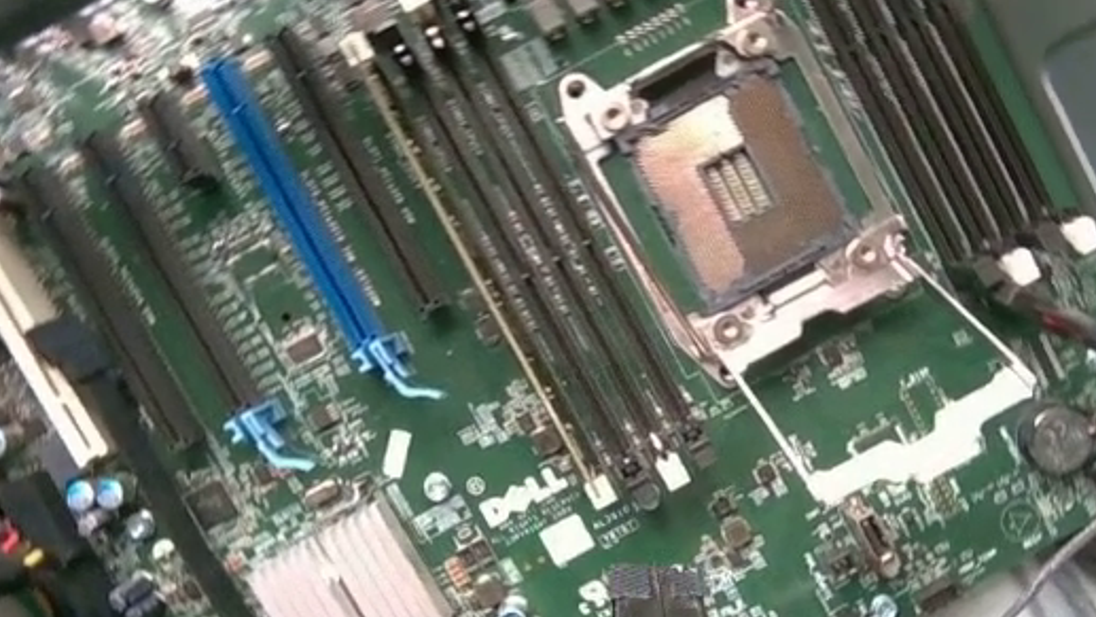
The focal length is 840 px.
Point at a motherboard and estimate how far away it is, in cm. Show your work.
Position in the image: (490, 227)
Endpoints: (70, 511), (997, 45)
Size in pixels = √((997 − 70)² + (511 − 45)²) = 1038 px
True size ≈ 30.5 cm
Depth = focal length × true size ÷ size in pixels = 840 × 30.5 ÷ 1038 = 24.7 cm
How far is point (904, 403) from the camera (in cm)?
25.5
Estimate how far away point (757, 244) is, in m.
0.247
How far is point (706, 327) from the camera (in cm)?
24.6
